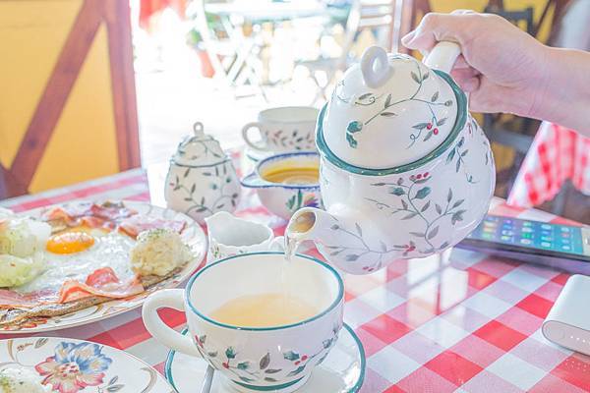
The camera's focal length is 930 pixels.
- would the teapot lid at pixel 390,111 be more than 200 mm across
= no
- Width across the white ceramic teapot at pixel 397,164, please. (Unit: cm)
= 16.9
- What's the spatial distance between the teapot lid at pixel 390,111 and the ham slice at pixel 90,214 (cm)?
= 39.5
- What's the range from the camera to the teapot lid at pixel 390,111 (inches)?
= 24.8
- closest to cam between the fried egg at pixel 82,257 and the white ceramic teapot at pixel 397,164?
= white ceramic teapot
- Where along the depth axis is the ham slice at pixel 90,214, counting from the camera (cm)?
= 91.2
